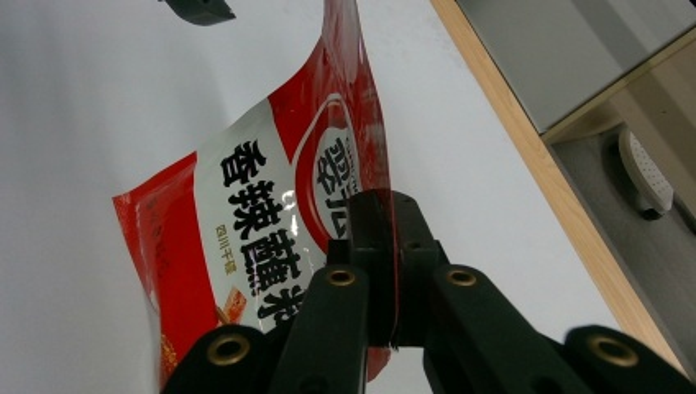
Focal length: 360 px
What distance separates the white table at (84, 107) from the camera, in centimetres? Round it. 25 cm
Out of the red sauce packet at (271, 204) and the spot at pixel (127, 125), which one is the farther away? the spot at pixel (127, 125)
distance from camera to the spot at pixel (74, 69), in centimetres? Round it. 26 cm
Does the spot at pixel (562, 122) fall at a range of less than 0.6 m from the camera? no
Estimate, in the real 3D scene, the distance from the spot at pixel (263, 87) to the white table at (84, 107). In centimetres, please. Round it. 13 cm
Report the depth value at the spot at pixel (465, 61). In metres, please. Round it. 0.45 m
